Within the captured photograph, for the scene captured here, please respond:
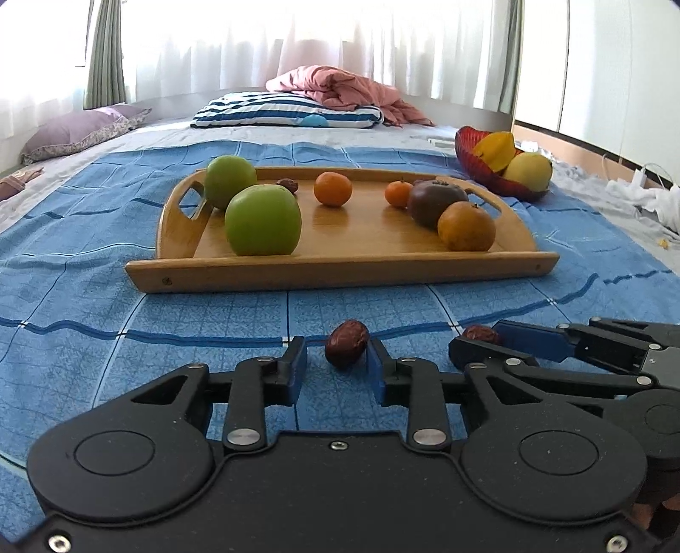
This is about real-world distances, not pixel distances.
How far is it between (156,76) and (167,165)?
132.5 centimetres

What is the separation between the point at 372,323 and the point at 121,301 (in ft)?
0.585

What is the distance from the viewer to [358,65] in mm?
1438

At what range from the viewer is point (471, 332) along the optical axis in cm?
17.2

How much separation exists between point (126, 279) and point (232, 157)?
16.5 centimetres

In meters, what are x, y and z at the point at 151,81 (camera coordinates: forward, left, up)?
(1.250, 0.994, 0.982)

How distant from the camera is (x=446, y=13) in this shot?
1.270 m

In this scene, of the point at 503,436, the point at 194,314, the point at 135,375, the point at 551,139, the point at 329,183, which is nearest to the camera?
the point at 503,436

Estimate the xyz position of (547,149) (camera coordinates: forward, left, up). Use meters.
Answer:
(1.250, -1.031, 0.586)

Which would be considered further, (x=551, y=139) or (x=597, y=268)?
(x=551, y=139)

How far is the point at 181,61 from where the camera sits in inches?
48.72

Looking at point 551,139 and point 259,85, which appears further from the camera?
point 259,85

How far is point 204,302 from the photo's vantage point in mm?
201

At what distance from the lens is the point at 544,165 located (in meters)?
0.459

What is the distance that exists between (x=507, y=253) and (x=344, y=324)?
0.564ft

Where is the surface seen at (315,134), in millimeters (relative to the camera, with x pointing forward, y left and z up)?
(870, 69, 388)

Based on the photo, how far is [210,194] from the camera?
293 millimetres

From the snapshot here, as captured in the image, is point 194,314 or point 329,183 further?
point 329,183

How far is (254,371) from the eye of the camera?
0.092m

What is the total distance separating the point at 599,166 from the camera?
943mm

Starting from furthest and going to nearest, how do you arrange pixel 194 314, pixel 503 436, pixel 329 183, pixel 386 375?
pixel 329 183
pixel 194 314
pixel 386 375
pixel 503 436

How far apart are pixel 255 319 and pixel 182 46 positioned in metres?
1.719

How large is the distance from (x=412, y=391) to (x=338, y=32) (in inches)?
68.91
